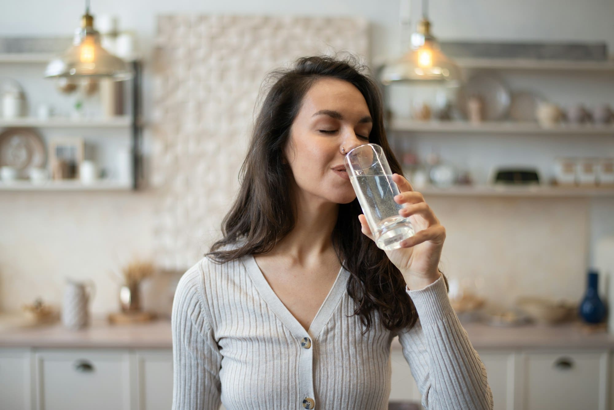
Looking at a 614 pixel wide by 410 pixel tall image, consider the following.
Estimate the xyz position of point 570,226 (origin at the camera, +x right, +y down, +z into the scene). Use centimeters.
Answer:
(161, 13, 326)

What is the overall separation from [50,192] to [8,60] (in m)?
0.78

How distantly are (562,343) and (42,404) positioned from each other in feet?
8.72

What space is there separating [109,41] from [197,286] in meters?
2.30

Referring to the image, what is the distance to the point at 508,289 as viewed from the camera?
3.28 m

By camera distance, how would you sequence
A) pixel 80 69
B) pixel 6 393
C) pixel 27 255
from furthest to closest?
pixel 27 255
pixel 6 393
pixel 80 69

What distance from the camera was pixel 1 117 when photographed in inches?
123

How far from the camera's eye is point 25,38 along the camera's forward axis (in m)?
3.08

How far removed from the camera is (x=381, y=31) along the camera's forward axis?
10.6ft

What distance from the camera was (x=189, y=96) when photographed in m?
3.12

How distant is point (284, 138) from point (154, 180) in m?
2.01

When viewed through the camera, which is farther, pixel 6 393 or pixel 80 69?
pixel 6 393

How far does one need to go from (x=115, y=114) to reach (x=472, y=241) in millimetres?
2254

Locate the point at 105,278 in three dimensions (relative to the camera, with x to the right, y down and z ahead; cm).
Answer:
(-122, 45, 324)

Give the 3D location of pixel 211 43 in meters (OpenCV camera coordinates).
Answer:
(-0.55, -0.94, 3.12)

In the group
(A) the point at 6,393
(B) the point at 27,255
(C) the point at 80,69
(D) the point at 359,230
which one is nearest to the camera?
(D) the point at 359,230

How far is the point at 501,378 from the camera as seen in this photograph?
8.96 ft

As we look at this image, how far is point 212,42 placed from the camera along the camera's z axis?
3.12m

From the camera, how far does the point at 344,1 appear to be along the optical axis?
126 inches

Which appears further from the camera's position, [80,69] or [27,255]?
[27,255]

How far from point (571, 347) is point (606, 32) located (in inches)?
75.6

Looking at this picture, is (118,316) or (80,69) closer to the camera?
(80,69)

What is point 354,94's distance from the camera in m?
1.26
